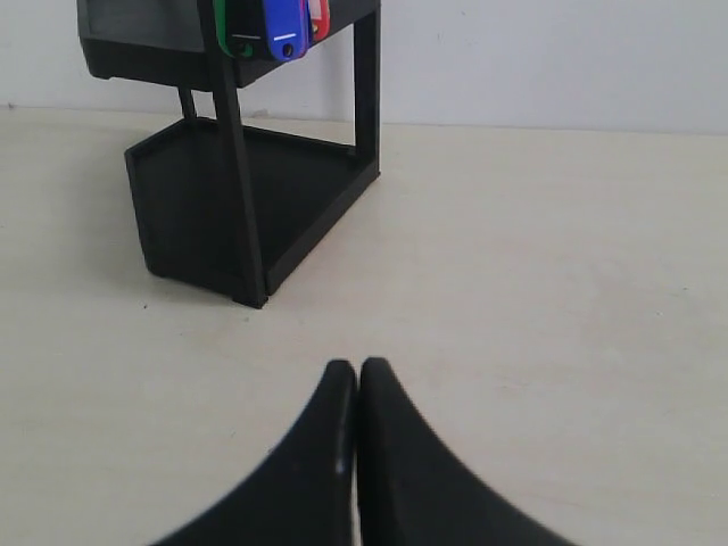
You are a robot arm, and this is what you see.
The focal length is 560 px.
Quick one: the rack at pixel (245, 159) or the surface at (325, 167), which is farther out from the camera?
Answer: surface at (325, 167)
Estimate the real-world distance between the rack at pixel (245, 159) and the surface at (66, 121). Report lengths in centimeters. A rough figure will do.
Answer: 47
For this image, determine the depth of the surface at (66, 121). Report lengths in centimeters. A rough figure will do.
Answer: 70
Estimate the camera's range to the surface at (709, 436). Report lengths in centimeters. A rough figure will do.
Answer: 31
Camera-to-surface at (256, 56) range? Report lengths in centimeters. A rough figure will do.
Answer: 30
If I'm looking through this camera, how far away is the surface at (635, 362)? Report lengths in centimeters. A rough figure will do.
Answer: 36
